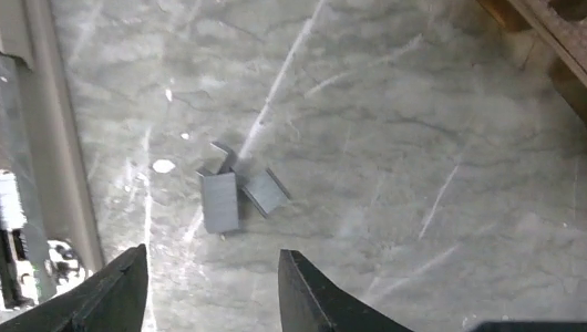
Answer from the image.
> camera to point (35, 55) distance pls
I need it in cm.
Approx. 18.1 centimeters
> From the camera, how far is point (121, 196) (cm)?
Approx. 19.4 centimeters
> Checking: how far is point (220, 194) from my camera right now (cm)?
Approx. 19.1 centimeters
